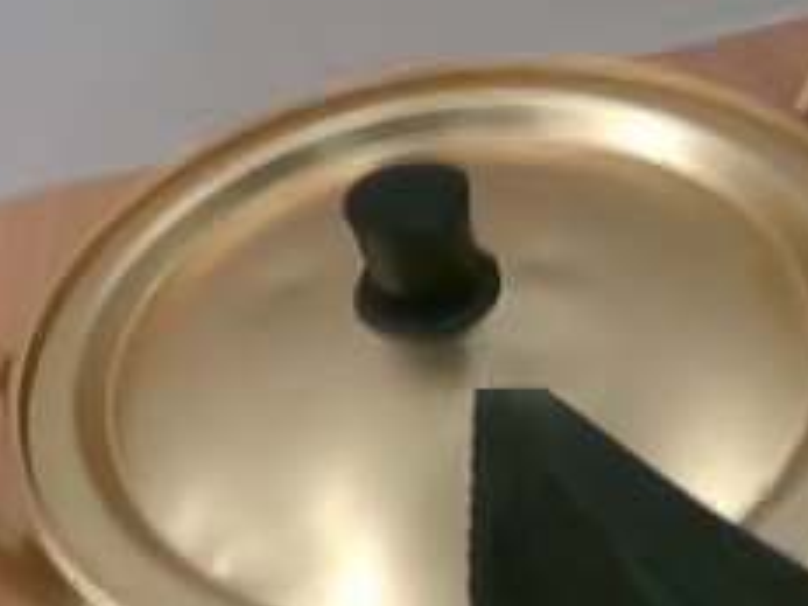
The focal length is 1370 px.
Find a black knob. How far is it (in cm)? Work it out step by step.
Pixel: (428, 274)
Edges: (411, 167), (434, 337)
Apparent span = sqrt((434 - 411)**2 + (337 - 167)**2) = 172 px
Real span ~ 3.0 cm
Distance from the camera = focal length * real span / apparent span = 1370 * 3.0 / 172 = 23.9 cm
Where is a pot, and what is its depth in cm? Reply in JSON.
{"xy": [250, 369], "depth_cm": 24.7}
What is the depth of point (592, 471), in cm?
9.5
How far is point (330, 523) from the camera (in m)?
0.21
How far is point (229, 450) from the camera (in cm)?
23.2
